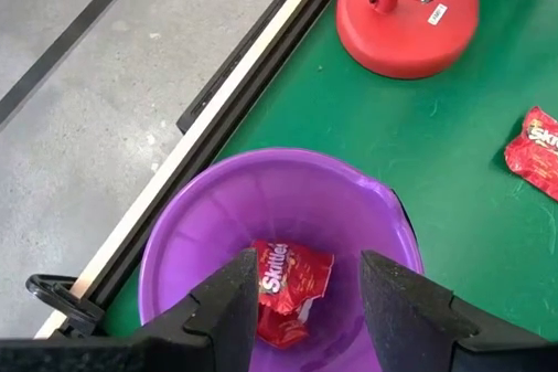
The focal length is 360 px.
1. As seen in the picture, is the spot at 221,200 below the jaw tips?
no
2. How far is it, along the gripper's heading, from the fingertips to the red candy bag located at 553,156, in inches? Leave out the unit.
9.6
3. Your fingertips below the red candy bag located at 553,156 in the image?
yes
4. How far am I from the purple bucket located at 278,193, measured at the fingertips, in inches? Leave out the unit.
6.3
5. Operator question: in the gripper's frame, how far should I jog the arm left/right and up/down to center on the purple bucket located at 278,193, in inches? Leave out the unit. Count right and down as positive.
[-0.4, 1.2]
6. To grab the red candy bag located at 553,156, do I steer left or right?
right
